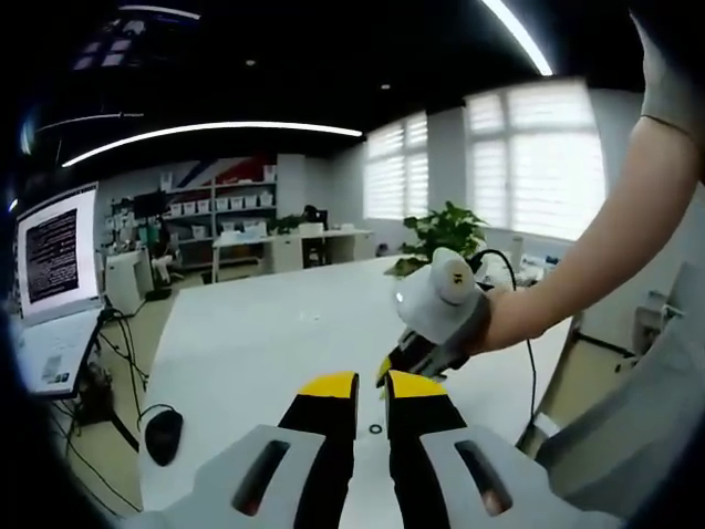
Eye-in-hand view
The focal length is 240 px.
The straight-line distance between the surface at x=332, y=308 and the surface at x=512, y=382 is 573 mm.
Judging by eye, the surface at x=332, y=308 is 758 mm from the camera.
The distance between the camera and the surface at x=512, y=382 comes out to 334 mm.
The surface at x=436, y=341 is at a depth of 190 mm.
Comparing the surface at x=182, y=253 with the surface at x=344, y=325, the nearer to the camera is the surface at x=344, y=325.
